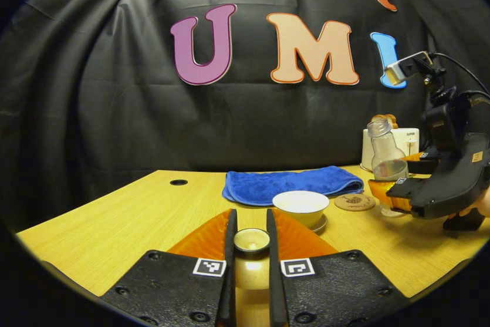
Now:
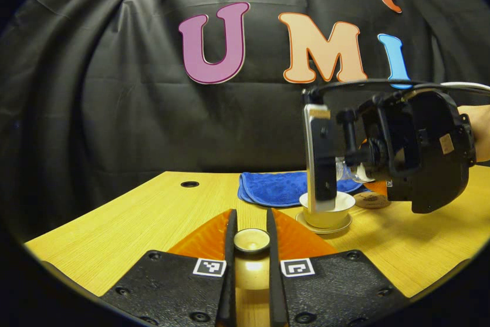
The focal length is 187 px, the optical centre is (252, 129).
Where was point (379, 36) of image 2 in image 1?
[372, 34]
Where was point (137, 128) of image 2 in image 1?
[131, 128]
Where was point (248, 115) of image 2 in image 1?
[237, 115]
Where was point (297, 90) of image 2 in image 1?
[285, 90]
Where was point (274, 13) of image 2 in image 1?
[263, 13]
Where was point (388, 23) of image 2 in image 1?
[382, 21]
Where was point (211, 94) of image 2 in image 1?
[201, 95]
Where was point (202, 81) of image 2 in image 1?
[192, 82]
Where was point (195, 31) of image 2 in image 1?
[185, 33]
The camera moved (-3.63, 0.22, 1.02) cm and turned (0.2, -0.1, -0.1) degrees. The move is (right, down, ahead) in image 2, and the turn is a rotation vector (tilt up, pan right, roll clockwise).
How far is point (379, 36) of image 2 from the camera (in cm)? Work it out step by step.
Match in image 1: (372, 34)
Lens distortion: too large to triangulate
Estimated depth ≈ 59.3 cm
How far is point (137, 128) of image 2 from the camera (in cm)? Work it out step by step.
Match in image 1: (131, 128)
Lens distortion: too large to triangulate
Estimated depth ≈ 55.2 cm
